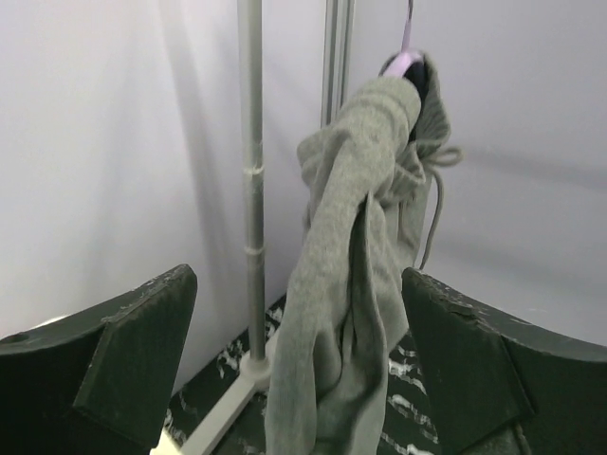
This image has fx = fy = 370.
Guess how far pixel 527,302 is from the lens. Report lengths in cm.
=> 58.1
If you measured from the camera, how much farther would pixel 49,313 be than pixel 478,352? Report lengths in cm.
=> 26.3
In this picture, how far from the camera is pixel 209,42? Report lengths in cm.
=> 39.3
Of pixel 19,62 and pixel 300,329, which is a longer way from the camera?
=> pixel 19,62
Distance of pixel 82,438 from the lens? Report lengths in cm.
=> 7.2
